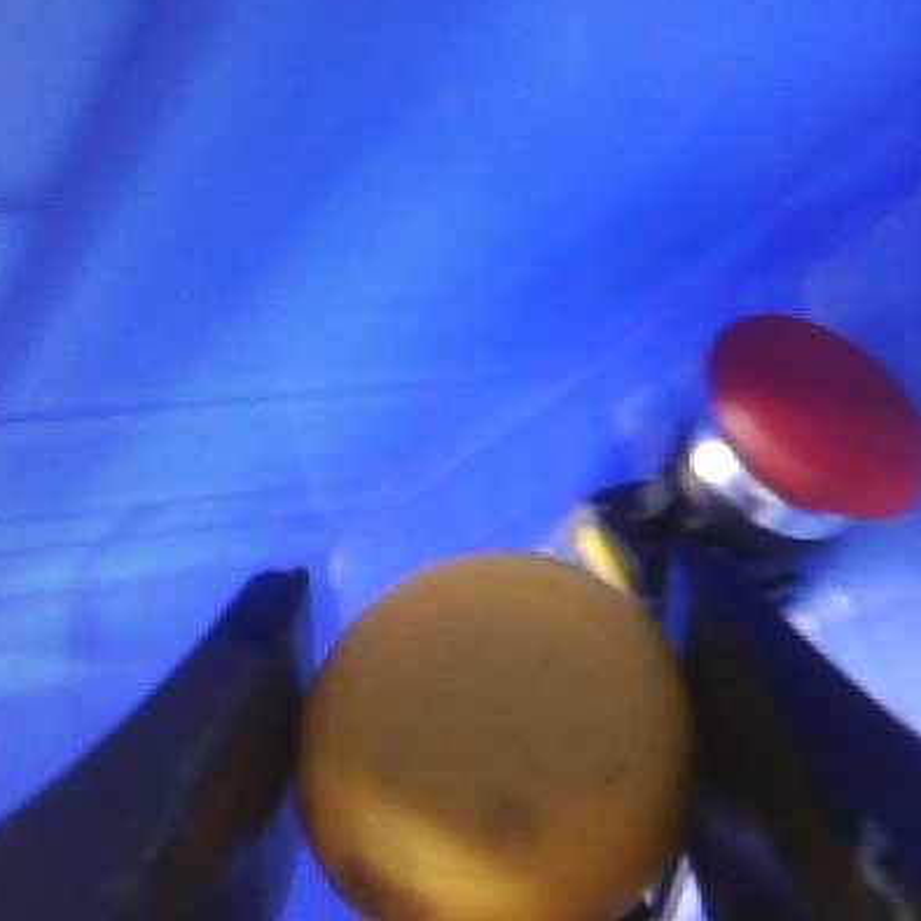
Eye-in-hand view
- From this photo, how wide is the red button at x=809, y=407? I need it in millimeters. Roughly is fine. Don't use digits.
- thirty-seven millimetres
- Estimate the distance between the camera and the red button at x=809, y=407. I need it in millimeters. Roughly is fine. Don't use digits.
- one hundred seventy millimetres
